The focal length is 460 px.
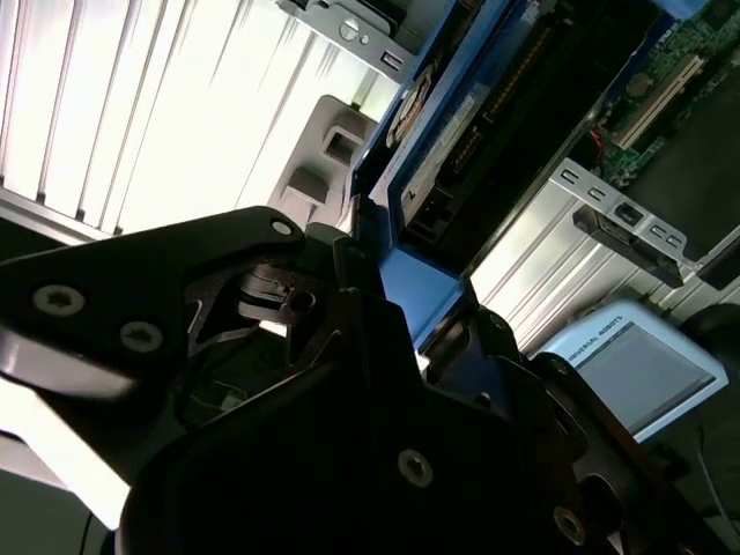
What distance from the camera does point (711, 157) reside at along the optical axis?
0.359m

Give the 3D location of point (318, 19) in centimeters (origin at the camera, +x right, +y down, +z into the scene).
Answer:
(-2.5, -12.9, 22.9)

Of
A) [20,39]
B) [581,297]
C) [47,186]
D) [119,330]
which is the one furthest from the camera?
[581,297]

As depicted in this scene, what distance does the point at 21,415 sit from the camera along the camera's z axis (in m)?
0.066

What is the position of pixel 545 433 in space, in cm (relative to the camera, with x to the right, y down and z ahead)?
(3.4, 3.1, 8.8)

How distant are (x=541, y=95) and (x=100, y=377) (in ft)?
0.369

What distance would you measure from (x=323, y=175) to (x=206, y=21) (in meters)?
0.163

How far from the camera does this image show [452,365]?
0.125 meters

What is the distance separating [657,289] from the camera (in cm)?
52.6

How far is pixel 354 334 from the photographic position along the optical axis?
0.283 ft

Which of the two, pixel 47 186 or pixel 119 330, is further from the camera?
pixel 47 186

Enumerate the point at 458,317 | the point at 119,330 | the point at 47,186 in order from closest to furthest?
the point at 119,330
the point at 458,317
the point at 47,186

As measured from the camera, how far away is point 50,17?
15.01 inches

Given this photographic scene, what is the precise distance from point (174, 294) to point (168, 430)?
2.2cm

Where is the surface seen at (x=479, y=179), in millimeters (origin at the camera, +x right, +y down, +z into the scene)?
(30, -26, 126)

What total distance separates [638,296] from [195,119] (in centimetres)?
51.8

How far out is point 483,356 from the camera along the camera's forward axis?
0.366 ft

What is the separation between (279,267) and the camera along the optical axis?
0.105 m

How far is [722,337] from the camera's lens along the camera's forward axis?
1.749 ft

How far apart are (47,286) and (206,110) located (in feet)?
1.312

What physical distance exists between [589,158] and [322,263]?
0.232 m

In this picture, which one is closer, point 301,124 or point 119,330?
point 119,330

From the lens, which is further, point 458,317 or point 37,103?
point 37,103
